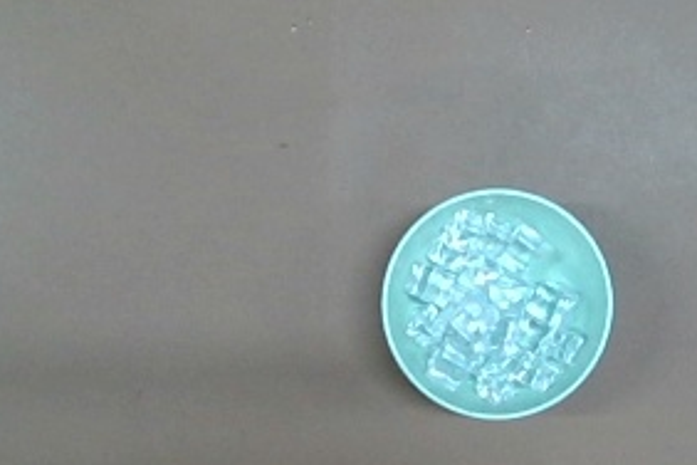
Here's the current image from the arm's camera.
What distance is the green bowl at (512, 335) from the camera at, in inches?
23.1 inches.

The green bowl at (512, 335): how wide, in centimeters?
13.6 centimeters.

